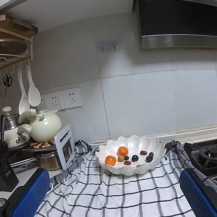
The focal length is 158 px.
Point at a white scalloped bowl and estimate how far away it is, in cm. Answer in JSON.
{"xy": [155, 148], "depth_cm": 66.9}
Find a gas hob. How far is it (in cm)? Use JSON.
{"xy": [214, 157], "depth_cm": 46.9}
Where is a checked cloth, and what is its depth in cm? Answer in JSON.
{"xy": [116, 211], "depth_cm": 39.2}
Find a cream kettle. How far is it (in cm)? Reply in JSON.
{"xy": [45, 125], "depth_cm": 62.2}
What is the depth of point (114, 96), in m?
0.727
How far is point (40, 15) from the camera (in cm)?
45.1
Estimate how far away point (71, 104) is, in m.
0.744
